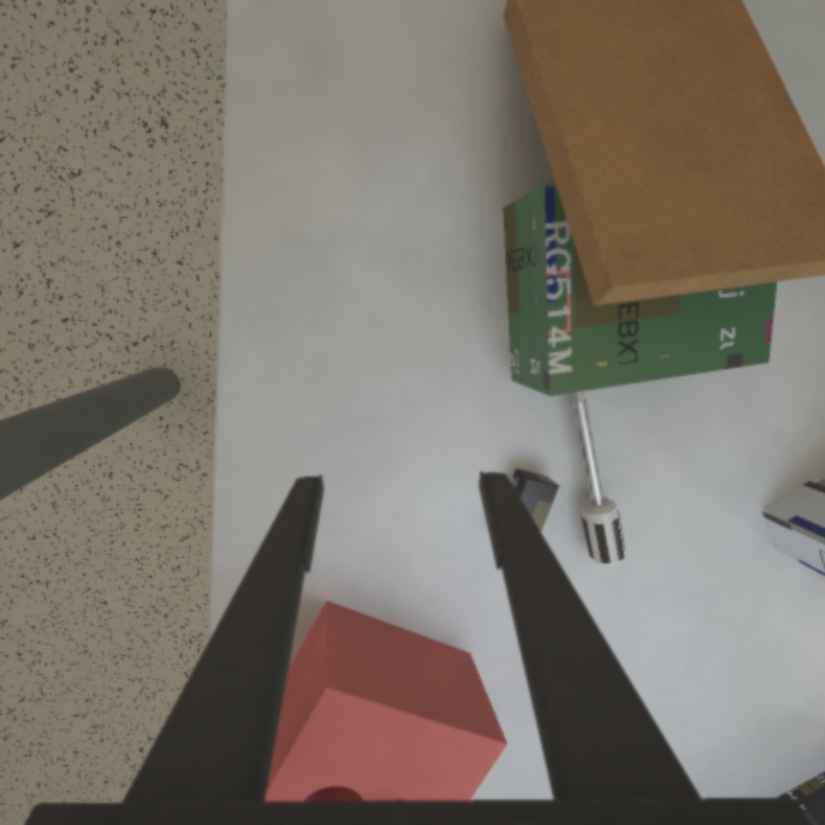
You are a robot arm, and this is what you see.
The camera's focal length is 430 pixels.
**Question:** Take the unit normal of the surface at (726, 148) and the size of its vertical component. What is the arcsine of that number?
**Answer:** ~62 deg

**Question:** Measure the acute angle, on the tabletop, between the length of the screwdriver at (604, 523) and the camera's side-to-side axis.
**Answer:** ~74 deg

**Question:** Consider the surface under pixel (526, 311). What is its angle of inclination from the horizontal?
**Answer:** ~90 deg

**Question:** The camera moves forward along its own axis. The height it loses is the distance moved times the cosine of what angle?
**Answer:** ~17 deg

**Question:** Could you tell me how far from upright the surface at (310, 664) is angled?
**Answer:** ~0 deg

